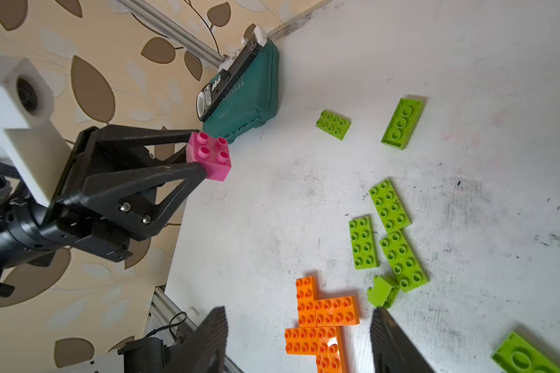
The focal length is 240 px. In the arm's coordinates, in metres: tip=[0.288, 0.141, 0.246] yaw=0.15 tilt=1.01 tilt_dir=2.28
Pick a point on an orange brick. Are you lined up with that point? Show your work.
Orange brick: pixel (334, 311)
Spot straight below the gripper: (439, 294)
Offset right in the picture ≈ -0.128 m
Offset up in the picture ≈ -0.024 m
Picture right, in the arm's axes = (cos(yaw), sin(yaw)) = (cos(0.15), sin(0.15)) = (0.989, 0.149)
Picture up, in the arm's axes = (-sin(yaw), cos(yaw)) = (-0.149, 0.989)
Move = offset right · picture right + offset up · picture up = -0.128 · (0.989, 0.149) + (-0.024) · (-0.149, 0.989) = (-0.123, -0.043) m
Goal = tip + move = (0.288, 0.141) + (-0.123, -0.043) = (0.165, 0.098) m
Distance to move = √((-0.123)² + (-0.043)²) = 0.130 m
Lined up (within 0.02 m)? 0.130 ≥ 0.02, so no
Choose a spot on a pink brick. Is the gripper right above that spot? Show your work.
Pink brick: pixel (207, 151)
Spot straight below the gripper: (439, 294)
Offset right in the picture ≈ -0.125 m
Offset up in the picture ≈ 0.118 m
Picture right, in the arm's axes = (cos(yaw), sin(yaw)) = (cos(0.15), sin(0.15)) = (0.989, 0.149)
Picture up, in the arm's axes = (-sin(yaw), cos(yaw)) = (-0.149, 0.989)
Move = offset right · picture right + offset up · picture up = -0.125 · (0.989, 0.149) + 0.118 · (-0.149, 0.989) = (-0.141, 0.098) m
Goal = tip + move = (0.288, 0.141) + (-0.141, 0.098) = (0.147, 0.239) m
Distance to move = √((-0.141)² + 0.098²) = 0.172 m
Lined up (within 0.02 m)? 0.172 ≥ 0.02, so no
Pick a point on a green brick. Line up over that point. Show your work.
Green brick: pixel (408, 111)
Spot straight below the gripper: (439, 294)
Offset right in the picture ≈ 0.001 m
Offset up in the picture ≈ 0.217 m
Picture right, in the arm's axes = (cos(yaw), sin(yaw)) = (cos(0.15), sin(0.15)) = (0.989, 0.149)
Picture up, in the arm's axes = (-sin(yaw), cos(yaw)) = (-0.149, 0.989)
Move = offset right · picture right + offset up · picture up = 0.001 · (0.989, 0.149) + 0.217 · (-0.149, 0.989) = (-0.031, 0.215) m
Goal = tip + move = (0.288, 0.141) + (-0.031, 0.215) = (0.257, 0.356) m
Distance to move = √((-0.031)² + 0.215²) = 0.217 m
Already lined up (within 0.02 m)? 0.217 ≥ 0.02, so no
